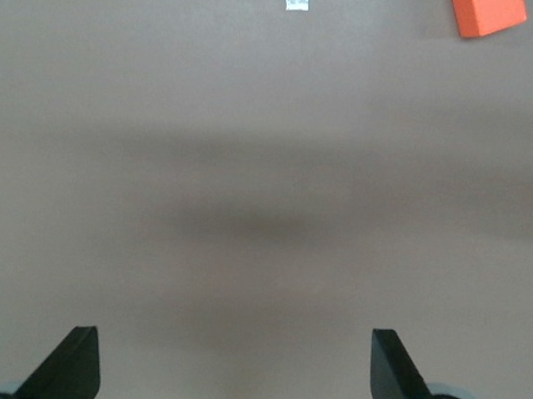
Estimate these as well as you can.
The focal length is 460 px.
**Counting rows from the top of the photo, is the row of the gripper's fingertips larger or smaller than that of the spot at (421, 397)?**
smaller

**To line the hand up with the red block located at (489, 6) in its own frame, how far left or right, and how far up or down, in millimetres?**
234 mm right; 193 mm up

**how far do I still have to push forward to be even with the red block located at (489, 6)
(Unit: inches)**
12 in

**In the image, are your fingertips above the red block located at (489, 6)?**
no

